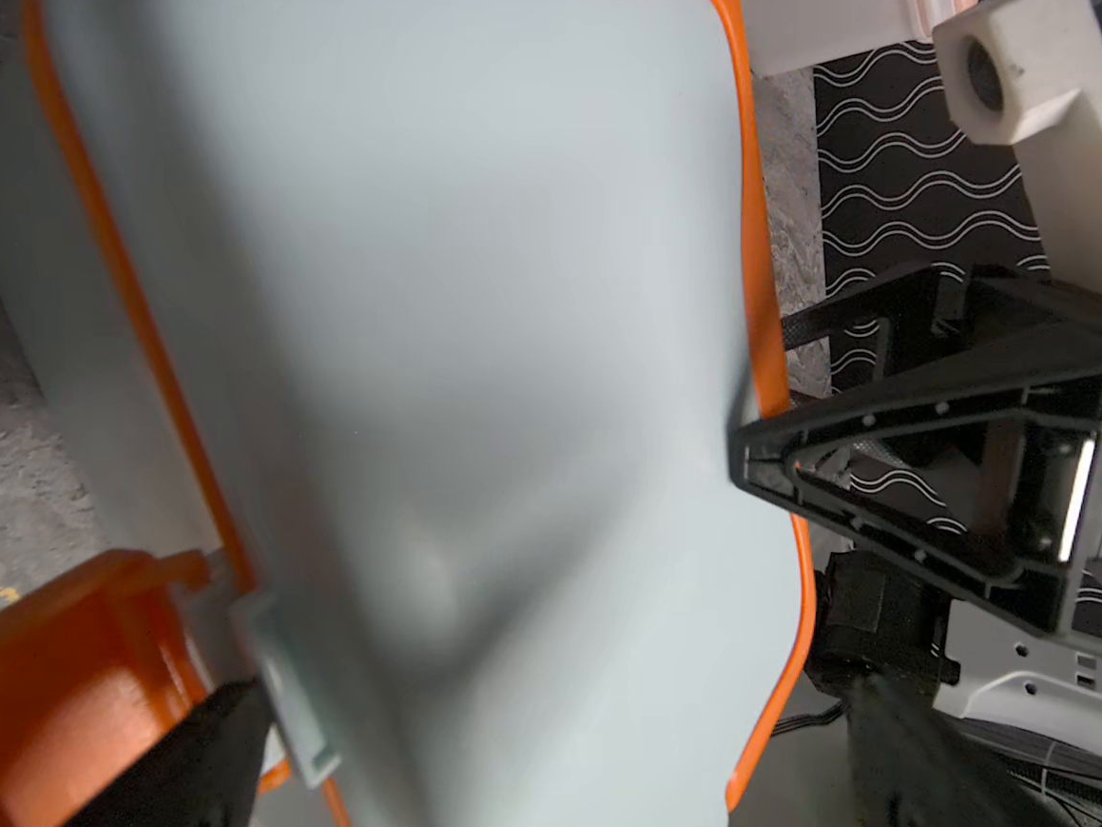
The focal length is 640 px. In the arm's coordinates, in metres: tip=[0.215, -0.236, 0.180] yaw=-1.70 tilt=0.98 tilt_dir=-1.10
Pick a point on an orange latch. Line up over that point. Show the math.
Orange latch: pixel (43, 690)
Where the gripper would land: (156, 541)
Offset right in the picture ≈ -0.053 m
Offset up in the picture ≈ 0.010 m (measured in the arm's xy plane; from this camera angle, the point appears below the landing spot)
Picture right, in the arm's axes = (cos(yaw), sin(yaw)) = (cos(-1.70), sin(-1.70)) = (-0.129, -0.992)
Picture up, in the arm's axes = (-sin(yaw), cos(yaw)) = (0.992, -0.129)
Move = offset right × picture right + offset up × picture up = -0.053 × (-0.129, -0.992) + 0.010 × (0.992, -0.129) = (0.017, 0.051) m
Target = tip + move = (0.215, -0.236) + (0.017, 0.051) = (0.232, -0.185) m
Length of the move = √(0.017² + 0.051²) = 0.054 m
Lined up already (within 0.02 m)? 0.054 ≥ 0.02, so no
